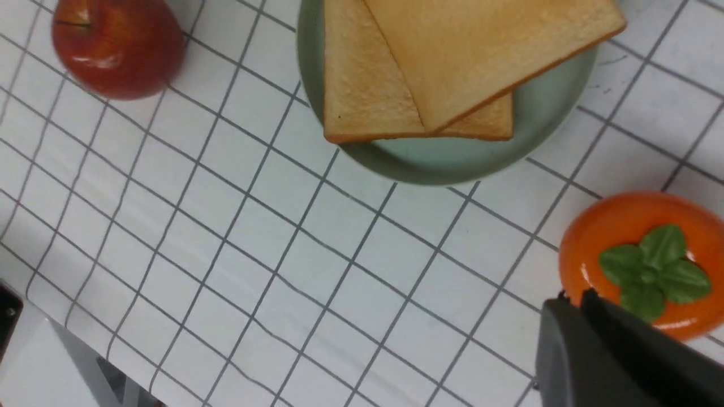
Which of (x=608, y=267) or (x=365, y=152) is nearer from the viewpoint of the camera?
(x=608, y=267)

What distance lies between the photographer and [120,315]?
43.3 centimetres

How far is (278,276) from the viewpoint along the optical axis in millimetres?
386

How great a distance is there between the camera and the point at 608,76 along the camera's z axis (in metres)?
0.306

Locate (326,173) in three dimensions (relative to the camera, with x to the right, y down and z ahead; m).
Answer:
(-0.034, -0.028, 0.368)

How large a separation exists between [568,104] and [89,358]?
46.6cm

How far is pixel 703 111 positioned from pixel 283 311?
0.302m

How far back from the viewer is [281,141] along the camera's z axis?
1.238 ft

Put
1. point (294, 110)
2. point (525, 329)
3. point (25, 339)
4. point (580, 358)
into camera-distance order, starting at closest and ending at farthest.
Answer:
point (580, 358)
point (525, 329)
point (294, 110)
point (25, 339)

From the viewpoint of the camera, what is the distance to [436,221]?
346 millimetres

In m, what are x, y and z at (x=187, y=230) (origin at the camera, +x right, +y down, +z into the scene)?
(-0.147, 0.014, 0.408)

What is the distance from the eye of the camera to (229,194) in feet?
1.293

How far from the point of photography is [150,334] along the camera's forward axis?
42.4 cm

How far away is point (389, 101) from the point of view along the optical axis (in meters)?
0.319

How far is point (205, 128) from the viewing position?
0.396 meters

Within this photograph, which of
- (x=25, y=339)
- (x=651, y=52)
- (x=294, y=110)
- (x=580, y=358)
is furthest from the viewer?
(x=25, y=339)

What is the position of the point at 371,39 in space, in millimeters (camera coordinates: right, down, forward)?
(-1, -108, 321)

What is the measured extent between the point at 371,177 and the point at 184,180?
6.11 inches

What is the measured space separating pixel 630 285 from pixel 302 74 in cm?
23.7

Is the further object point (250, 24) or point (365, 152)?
point (250, 24)

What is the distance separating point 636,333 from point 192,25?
0.387 meters

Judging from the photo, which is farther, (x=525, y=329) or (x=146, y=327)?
(x=146, y=327)

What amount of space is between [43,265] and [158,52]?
0.239 metres
